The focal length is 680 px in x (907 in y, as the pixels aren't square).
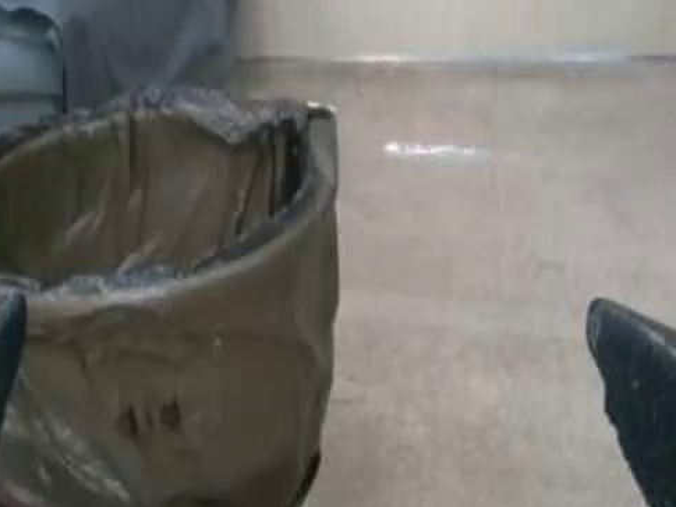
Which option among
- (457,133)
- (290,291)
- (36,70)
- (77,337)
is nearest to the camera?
(77,337)

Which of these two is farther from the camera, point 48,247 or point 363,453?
point 363,453

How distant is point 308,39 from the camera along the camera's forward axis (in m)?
1.557

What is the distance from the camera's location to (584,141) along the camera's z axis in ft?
3.853

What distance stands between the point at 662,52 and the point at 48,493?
143.0 centimetres

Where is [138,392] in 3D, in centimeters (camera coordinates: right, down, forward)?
(-9.6, 5.1, 32.0)

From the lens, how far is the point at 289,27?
1.557 meters

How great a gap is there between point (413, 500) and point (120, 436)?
0.314 m

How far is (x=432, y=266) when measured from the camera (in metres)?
0.879

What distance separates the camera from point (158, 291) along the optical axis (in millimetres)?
309

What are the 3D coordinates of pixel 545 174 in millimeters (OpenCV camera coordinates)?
(300, -84, 1075)

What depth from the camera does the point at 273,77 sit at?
149.1 centimetres

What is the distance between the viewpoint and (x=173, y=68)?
1104 mm

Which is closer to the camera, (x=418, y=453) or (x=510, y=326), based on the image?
(x=418, y=453)

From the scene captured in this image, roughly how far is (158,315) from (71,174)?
8.70 inches

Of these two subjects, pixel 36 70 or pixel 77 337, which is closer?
pixel 77 337

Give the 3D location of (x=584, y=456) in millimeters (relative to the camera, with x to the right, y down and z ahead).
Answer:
(209, 132, 618)

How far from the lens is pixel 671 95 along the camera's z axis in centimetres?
131.5

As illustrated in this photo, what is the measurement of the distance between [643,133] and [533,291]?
0.473 m

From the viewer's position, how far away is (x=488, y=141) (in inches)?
46.45

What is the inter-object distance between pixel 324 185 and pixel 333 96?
1.010 metres

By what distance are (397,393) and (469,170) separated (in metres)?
0.472

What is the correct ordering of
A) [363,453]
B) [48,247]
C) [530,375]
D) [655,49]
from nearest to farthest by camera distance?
[48,247]
[363,453]
[530,375]
[655,49]
